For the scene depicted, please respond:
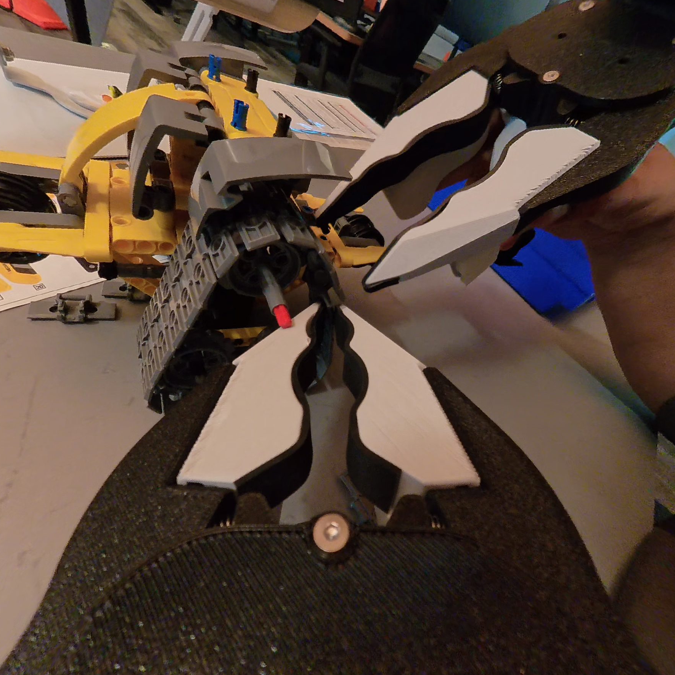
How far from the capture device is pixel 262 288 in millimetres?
114

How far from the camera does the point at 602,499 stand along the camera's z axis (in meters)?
0.236

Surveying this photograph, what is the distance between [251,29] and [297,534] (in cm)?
528.1

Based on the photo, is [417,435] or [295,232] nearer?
[417,435]

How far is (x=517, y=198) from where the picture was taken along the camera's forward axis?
0.391 ft

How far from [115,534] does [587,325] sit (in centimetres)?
52.9

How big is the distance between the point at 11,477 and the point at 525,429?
31.3 centimetres

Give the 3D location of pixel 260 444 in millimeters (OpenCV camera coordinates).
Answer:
(-18, 25, 71)

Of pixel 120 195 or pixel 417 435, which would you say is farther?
pixel 120 195

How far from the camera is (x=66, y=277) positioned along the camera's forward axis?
0.604ft

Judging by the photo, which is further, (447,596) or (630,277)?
(630,277)

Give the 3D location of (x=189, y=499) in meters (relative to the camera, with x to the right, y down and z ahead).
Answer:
(-0.029, 0.032, 0.060)

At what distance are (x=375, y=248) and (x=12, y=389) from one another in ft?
0.645

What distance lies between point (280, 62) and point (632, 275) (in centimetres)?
456.8

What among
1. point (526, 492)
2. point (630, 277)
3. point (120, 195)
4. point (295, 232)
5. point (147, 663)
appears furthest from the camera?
point (630, 277)

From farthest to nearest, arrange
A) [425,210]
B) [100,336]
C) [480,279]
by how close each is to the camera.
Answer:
[425,210], [480,279], [100,336]

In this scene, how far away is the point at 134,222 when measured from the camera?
0.415 feet

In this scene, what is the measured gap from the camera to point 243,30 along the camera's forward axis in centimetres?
348.1

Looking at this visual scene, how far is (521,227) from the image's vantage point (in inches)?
4.94

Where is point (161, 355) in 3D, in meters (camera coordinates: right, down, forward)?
(-0.075, 0.008, 0.131)

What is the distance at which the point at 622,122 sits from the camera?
0.384ft

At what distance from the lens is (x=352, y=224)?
190 mm

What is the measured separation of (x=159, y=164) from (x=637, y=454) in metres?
0.427
